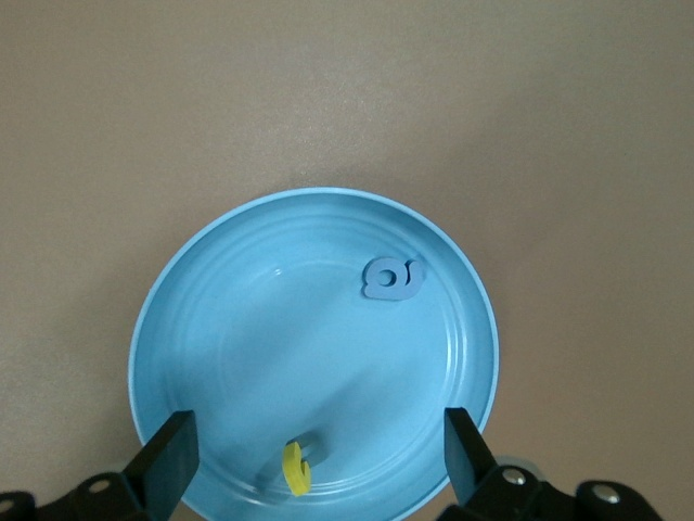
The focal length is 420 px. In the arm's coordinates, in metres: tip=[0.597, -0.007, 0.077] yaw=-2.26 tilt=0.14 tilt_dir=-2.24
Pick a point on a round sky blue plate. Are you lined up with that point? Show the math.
Round sky blue plate: at (261, 335)
Going straight down, the gripper lands at: (309, 350)
Error right in the image ≈ -0.027 m
Error up in the image ≈ 0.010 m
Image right, in the arm's axes = (cos(yaw), sin(yaw)) = (cos(-2.26), sin(-2.26)) = (-0.636, -0.772)
Image up, in the arm's axes = (-sin(yaw), cos(yaw)) = (0.772, -0.636)
Move = error right * image right + error up * image up = -0.027 * (-0.636, -0.772) + 0.010 * (0.772, -0.636) = (0.025, 0.014) m
Target = tip + move = (0.597, -0.007) + (0.025, 0.014) = (0.622, 0.007) m
Distance to move = sqrt(0.025^2 + 0.014^2) = 0.029 m
Lined up (within 0.02 m)? 0.029 >= 0.02, so no
